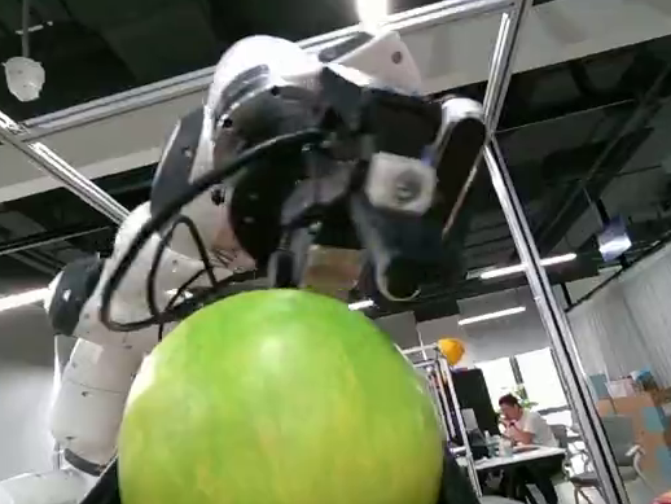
The depth of the green apple @ x=280, y=432 is 10 cm.
The spot at pixel x=325, y=445 and the green apple @ x=280, y=432 are 1 cm apart.
The spot at pixel x=422, y=109 appears at a camera distance of 21 cm.
The camera sees the spot at pixel x=359, y=187 at a depth of 20 cm.
The range from the camera to the spot at pixel x=521, y=229 is 139 cm.
From the viewpoint of this photo, the spot at pixel x=325, y=445 is 10 cm away.
Relative to the camera, the spot at pixel x=214, y=167 sits at a depth of 26 cm.
